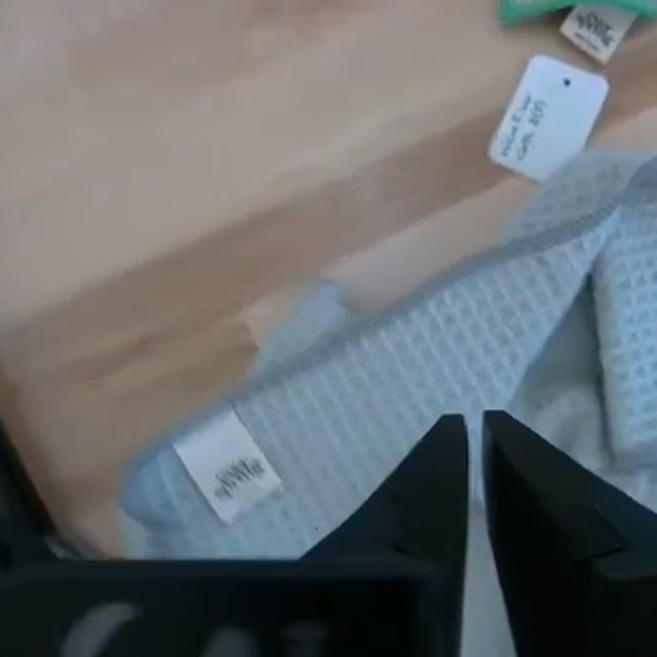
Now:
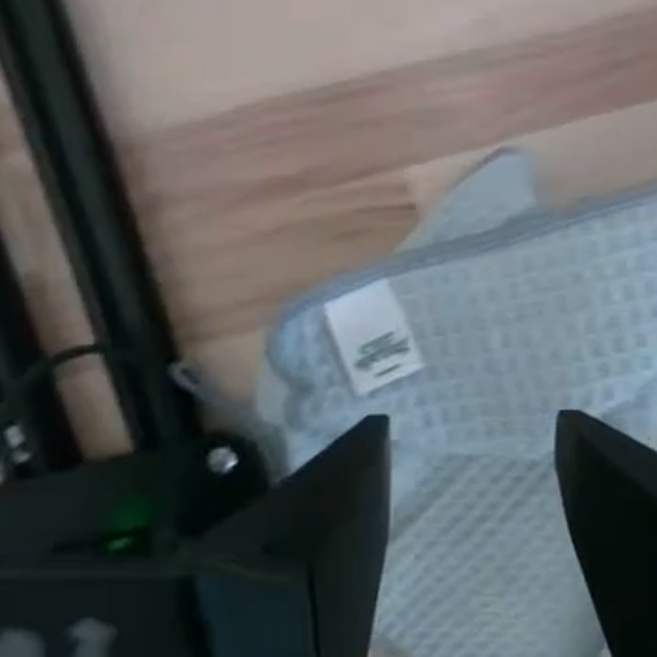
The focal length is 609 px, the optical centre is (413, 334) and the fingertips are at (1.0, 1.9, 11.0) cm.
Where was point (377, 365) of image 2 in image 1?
[236, 491]
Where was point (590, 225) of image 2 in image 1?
[393, 325]
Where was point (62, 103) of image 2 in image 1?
out of view
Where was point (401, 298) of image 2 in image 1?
[247, 423]
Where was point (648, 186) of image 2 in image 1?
[433, 283]
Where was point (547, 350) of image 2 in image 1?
[384, 441]
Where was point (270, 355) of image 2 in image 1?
[125, 502]
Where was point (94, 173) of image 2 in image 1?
out of view
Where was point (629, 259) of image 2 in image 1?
[433, 346]
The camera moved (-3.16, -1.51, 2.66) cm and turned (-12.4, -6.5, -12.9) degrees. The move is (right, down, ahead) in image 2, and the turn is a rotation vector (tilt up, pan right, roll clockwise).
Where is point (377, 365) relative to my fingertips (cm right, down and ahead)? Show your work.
In image 1: (236, 491)
Lens distortion: small
Without the rotation = (236, 491) rotated by (12.4, 6.5, 12.9) degrees = (298, 321)
Parallax in x = 298 − 377 = -79 px
Pixels from centre = 298 − 413 = -115 px
Depth = (focal length × move right − pixels from centre × move ahead) ÷ parallax = (609 × (-3.16) − (-115) × 2.66) ÷ (-79) = (-1924.44 − (-305.9)) ÷ (-79) = -1618.54 ÷ (-79) = 20.5 cm
Right of the camera = (x − centre x) × depth ÷ focal length = (377 − 413) × 20.5 ÷ 609 = -1.2 cm
Down from the camera = (y − centre y) × depth ÷ focal length = (365 − 334) × 20.5 ÷ 609 = 1.0 cm
Offset = (right, down, depth) − fingertips = (-1.2, 1.0, 20.5) − (1.0, 1.9, 11.0) = (-2.2, -0.9, 9.5) cm
Is that point where the fingertips would close? no
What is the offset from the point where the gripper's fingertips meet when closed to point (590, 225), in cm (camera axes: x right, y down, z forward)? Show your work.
In image 1: (393, 325)
Lens distortion: small
Without the rotation = (393, 325) rotated by (12.4, 6.5, 12.9) degrees = (480, 195)
Parallax in x = 480 − 590 = -110 px
Pixels from centre = 480 − 413 = 67 px
Depth = (focal length × move right − pixels from centre × move ahead) ÷ parallax = (609 × (-3.16) − 67 × 2.66) ÷ (-110) = (-1924.44 − 178.22) ÷ (-110) = -2102.66 ÷ (-110) = 19.1 cm
Right of the camera = (x − centre x) × depth ÷ focal length = (590 − 413) × 19.1 ÷ 609 = 5.6 cm
Down from the camera = (y − centre y) × depth ÷ focal length = (225 − 334) × 19.1 ÷ 609 = -3.4 cm
Offset = (right, down, depth) − fingertips = (5.6, -3.4, 19.1) − (1.0, 1.9, 11.0) = (4.6, -5.3, 8.1) cm
Is that point where the fingertips would close? no
